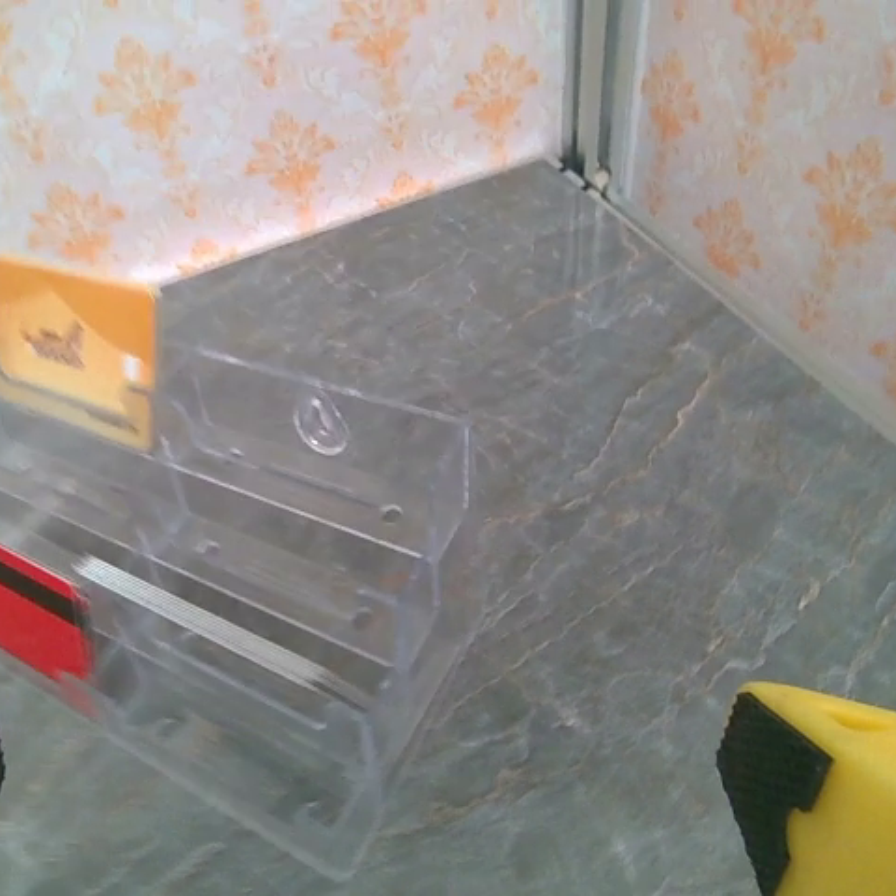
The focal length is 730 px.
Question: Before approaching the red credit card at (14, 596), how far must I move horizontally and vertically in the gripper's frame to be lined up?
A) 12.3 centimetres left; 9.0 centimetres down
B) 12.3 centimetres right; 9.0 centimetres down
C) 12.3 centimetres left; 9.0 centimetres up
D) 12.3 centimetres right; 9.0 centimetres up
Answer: A)

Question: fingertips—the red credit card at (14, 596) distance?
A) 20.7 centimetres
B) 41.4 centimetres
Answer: A)

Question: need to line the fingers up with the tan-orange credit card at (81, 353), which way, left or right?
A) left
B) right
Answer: A)

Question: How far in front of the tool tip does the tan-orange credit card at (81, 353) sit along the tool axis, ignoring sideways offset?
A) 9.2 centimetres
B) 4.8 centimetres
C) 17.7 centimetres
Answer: C)

